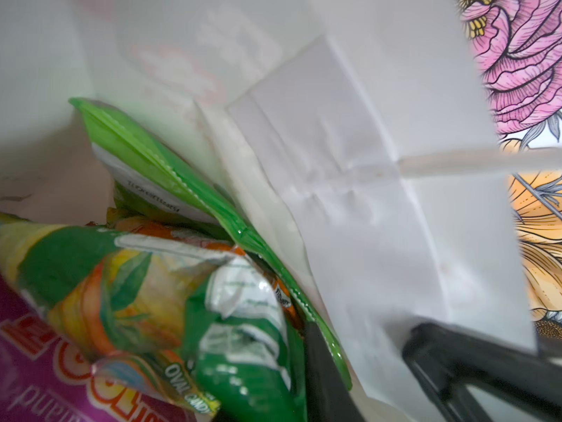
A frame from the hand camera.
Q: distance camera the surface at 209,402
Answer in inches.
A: 2.9 in
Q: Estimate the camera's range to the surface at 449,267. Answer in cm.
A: 5.9 cm
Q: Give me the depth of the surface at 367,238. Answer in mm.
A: 66 mm
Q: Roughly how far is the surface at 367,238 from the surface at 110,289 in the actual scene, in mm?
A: 87 mm
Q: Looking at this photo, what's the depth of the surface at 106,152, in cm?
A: 9.9 cm
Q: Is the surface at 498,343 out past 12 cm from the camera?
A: no
